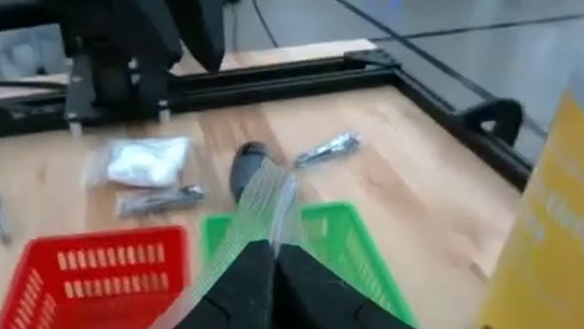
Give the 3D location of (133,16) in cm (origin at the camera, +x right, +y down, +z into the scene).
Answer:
(-5.6, -5.2, 16.4)

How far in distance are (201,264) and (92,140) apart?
0.24 m

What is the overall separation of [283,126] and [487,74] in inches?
99.28

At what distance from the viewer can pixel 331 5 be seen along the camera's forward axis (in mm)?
3811

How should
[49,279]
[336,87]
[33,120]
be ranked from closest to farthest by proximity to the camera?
[49,279], [33,120], [336,87]

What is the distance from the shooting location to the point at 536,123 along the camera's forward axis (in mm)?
2366

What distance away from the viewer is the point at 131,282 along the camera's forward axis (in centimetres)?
34.0

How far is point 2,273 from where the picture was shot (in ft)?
1.18

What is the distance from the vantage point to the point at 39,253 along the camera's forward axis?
12.24 inches

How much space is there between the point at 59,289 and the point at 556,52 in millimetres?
3365

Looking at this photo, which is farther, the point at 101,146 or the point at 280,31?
the point at 280,31

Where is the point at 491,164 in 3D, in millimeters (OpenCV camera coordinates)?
(199, 1, 514)

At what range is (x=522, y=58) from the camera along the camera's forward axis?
3019 mm

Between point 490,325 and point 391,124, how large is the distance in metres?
0.32

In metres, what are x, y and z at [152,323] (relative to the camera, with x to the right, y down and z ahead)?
(-0.099, 0.113, 0.327)

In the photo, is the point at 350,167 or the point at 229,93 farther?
the point at 229,93

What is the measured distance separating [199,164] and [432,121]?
282 millimetres

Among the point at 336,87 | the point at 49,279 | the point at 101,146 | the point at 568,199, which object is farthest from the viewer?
the point at 336,87

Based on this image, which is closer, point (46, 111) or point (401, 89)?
point (46, 111)

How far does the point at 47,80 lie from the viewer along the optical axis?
653mm

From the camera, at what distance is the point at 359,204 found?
0.46 meters

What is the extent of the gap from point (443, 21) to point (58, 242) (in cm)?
362.4

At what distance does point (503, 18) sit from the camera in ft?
11.91
